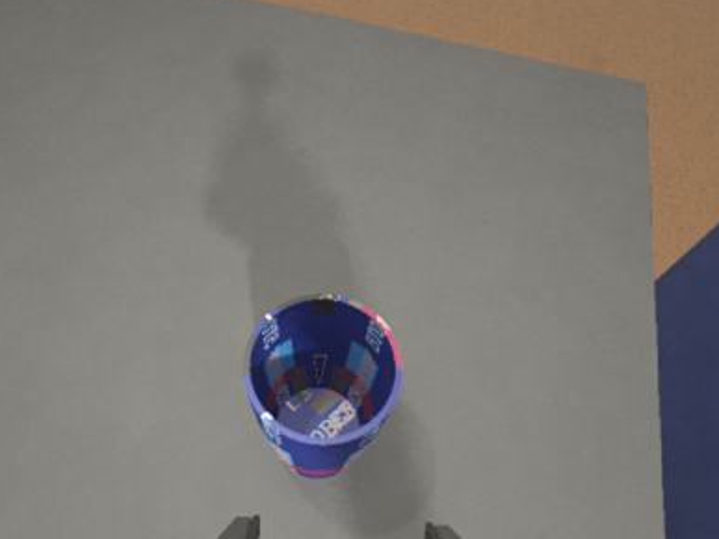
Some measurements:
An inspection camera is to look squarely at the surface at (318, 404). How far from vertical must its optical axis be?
0 degrees.
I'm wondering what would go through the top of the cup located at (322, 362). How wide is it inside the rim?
87 millimetres.
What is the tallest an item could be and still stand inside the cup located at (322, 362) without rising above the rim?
139 millimetres.
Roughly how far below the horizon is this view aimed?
56 degrees.
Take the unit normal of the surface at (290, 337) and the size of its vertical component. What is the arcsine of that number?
2 degrees.
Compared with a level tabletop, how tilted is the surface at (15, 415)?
0 degrees.
